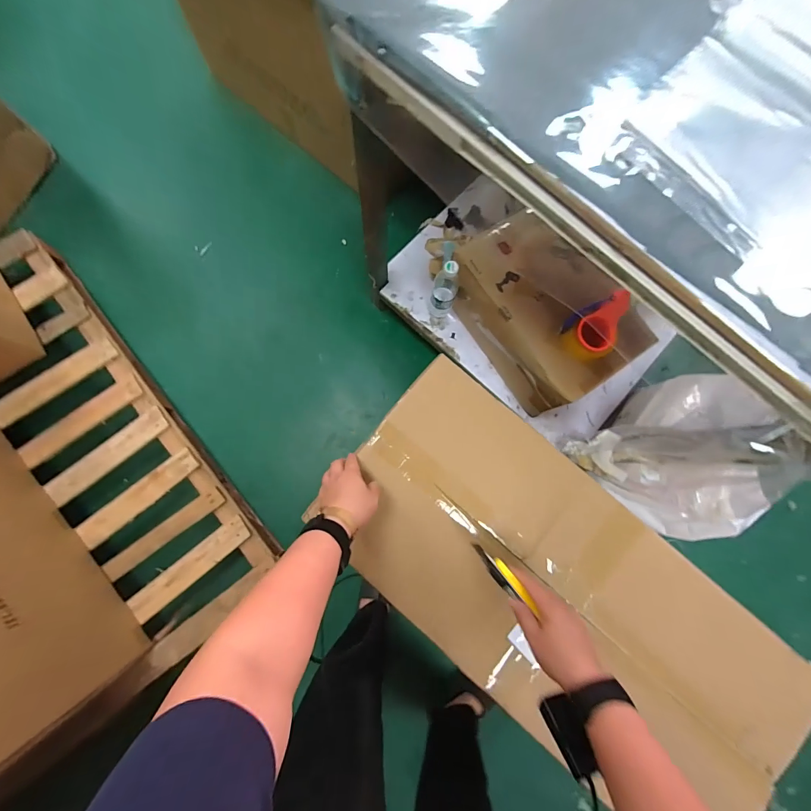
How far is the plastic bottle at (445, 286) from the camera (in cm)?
93.3
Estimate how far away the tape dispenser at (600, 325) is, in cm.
77.1
